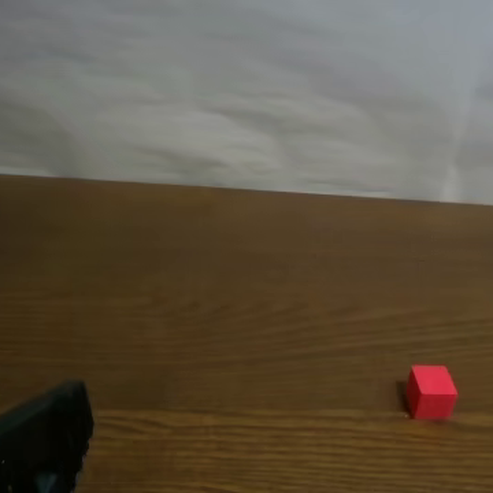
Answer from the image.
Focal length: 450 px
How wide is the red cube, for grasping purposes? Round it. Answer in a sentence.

It measures about 3 centimetres.

